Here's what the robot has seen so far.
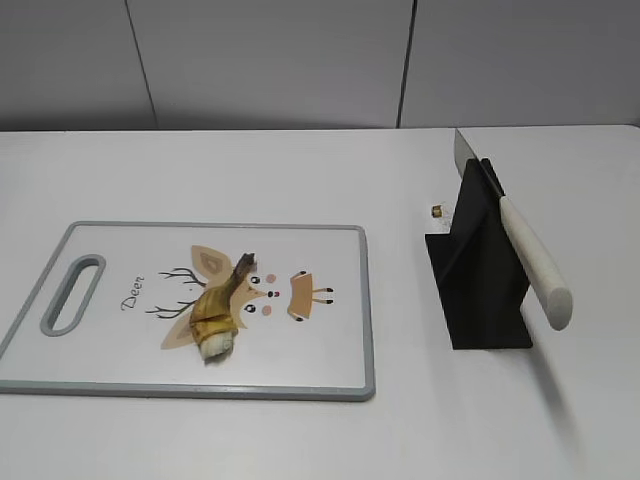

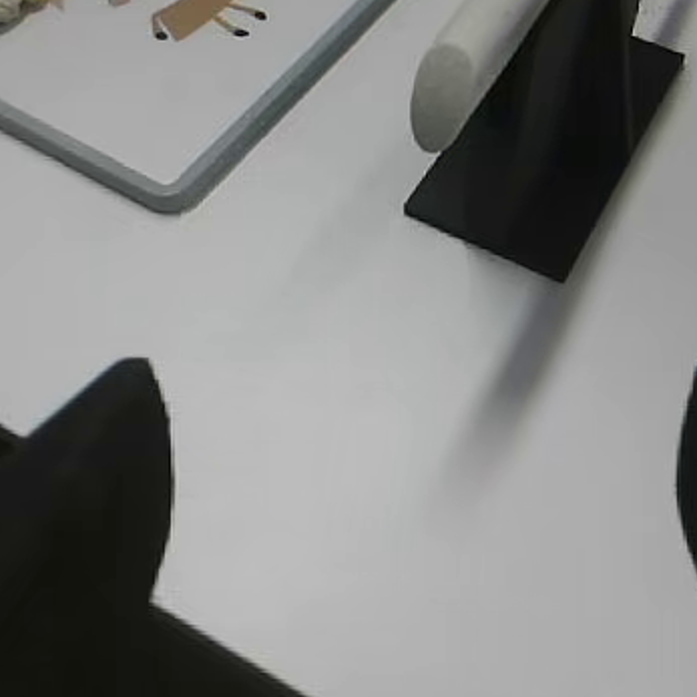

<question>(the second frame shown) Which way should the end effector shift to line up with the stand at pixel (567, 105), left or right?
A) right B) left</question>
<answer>A)</answer>
